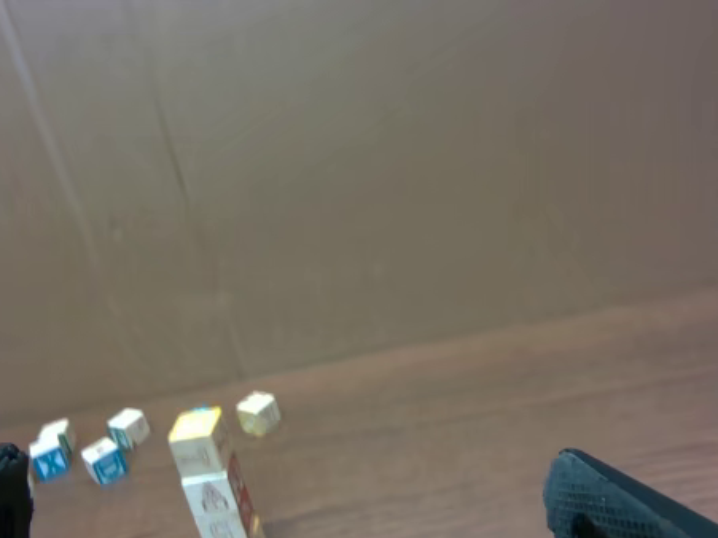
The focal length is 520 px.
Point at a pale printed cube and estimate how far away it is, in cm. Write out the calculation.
Pixel: (199, 436)
Edge pixels: (193, 411), (206, 474)
Size in the image = sqrt((206 - 193)^2 + (474 - 411)^2) = 64 px
True size: about 4.1 cm
Depth = focal length * true size / size in the image = 520 * 4.1 / 64 = 33.3 cm
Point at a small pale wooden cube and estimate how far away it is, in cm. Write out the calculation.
Pixel: (257, 408)
Edge pixels: (251, 395), (266, 434)
Size in the image = sqrt((266 - 251)^2 + (434 - 395)^2) = 42 px
True size: about 4.2 cm
Depth = focal length * true size / size in the image = 520 * 4.2 / 42 = 52.0 cm
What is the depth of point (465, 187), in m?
0.570
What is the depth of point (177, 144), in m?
0.581
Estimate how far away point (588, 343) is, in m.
0.532
